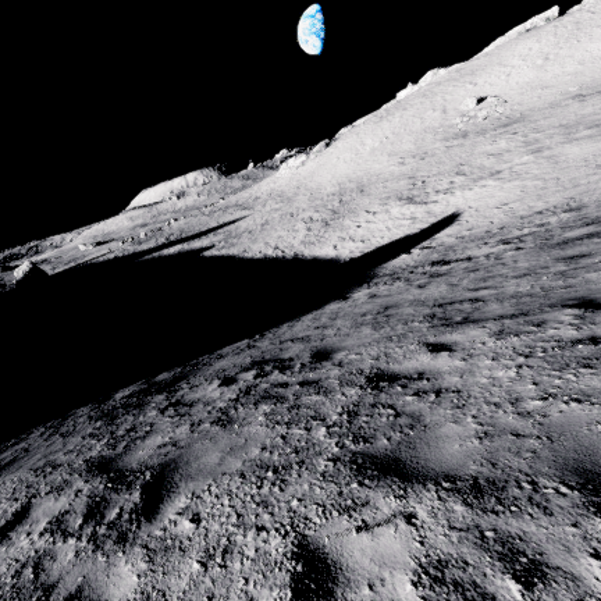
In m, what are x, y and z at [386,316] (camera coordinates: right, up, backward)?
(1.94, -0.39, -10.42)

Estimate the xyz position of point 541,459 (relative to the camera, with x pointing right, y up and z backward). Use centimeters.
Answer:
(172, -115, -327)

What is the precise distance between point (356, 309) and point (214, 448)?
351 inches

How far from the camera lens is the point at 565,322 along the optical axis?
5.71 meters

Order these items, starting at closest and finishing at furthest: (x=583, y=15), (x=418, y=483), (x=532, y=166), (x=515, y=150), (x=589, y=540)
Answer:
(x=589, y=540)
(x=418, y=483)
(x=532, y=166)
(x=515, y=150)
(x=583, y=15)

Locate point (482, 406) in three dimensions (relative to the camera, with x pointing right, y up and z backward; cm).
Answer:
(172, -103, -435)

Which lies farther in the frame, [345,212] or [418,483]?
[345,212]

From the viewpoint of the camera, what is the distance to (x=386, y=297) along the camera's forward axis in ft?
47.2

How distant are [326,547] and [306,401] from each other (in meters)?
2.95

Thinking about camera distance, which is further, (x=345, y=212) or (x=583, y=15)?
(x=583, y=15)

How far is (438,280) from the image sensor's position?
13.7m

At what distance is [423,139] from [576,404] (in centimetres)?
6474

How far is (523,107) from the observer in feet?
179

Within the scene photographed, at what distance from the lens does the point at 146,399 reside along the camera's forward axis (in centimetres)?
932

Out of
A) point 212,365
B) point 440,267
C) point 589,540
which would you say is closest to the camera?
point 589,540

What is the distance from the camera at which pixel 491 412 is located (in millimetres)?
4185

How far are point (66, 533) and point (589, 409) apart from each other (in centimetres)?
500

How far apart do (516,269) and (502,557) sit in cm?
918

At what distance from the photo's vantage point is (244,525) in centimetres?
359

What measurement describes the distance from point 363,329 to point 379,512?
6.54m

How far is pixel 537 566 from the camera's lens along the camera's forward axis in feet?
8.01

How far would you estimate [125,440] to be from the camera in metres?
6.75

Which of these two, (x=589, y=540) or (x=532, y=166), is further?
(x=532, y=166)
